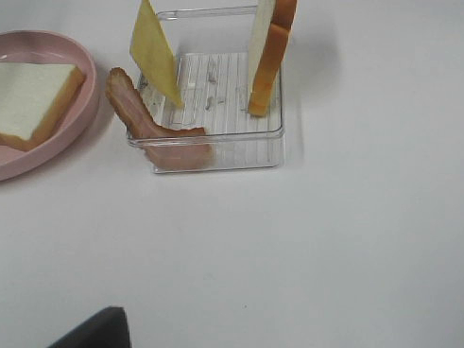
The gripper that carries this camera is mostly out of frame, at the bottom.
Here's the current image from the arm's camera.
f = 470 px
how far ahead of the gripper tips is the bacon strip along its axis
Report lengths in cm. Leave out the unit. Answer: 29.7
Left/right offset of the bacon strip with respect to the end effector? Report lengths in cm. Answer: left 13.3
